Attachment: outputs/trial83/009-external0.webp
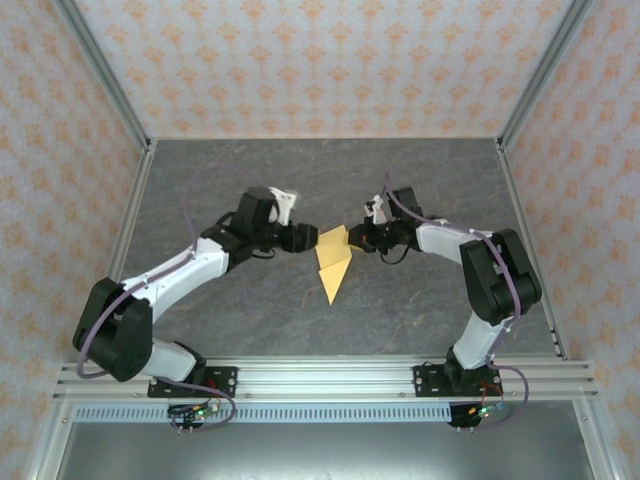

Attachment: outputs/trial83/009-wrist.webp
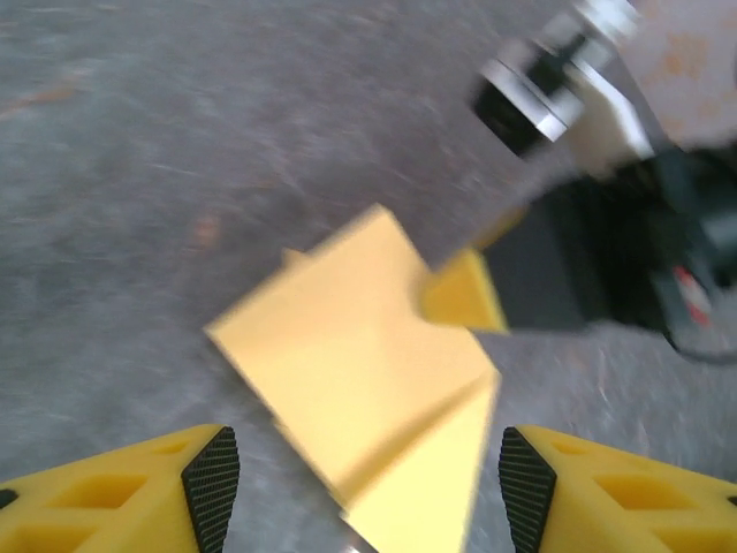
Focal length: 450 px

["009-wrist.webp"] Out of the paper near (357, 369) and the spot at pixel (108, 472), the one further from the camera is the paper near (357, 369).
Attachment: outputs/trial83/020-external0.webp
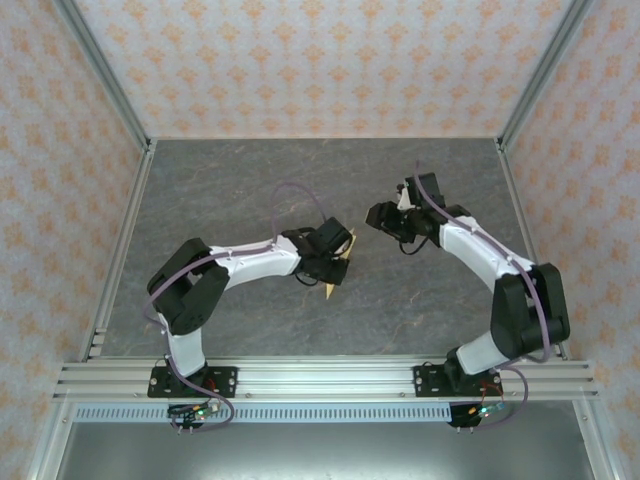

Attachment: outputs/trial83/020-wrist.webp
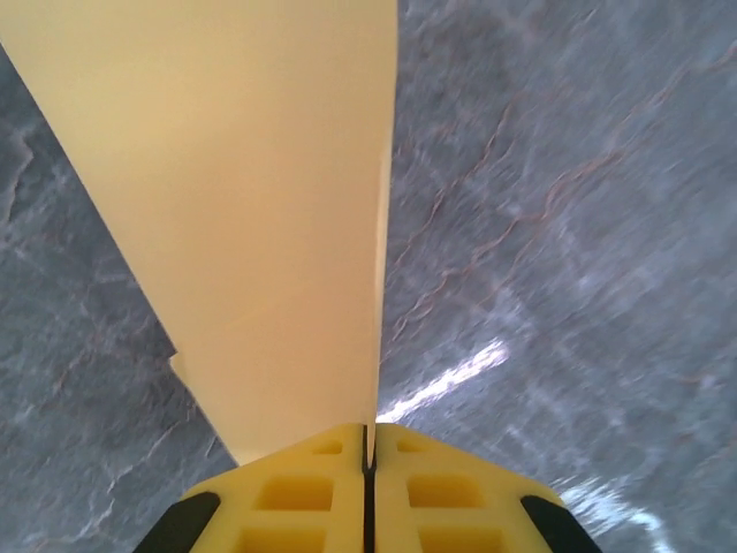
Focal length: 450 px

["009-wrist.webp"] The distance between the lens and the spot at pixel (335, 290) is 20.2 cm.
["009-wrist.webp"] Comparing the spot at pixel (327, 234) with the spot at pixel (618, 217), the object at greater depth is the spot at pixel (327, 234).
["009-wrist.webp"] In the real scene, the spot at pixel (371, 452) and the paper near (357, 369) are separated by 4.0 cm, point to point.
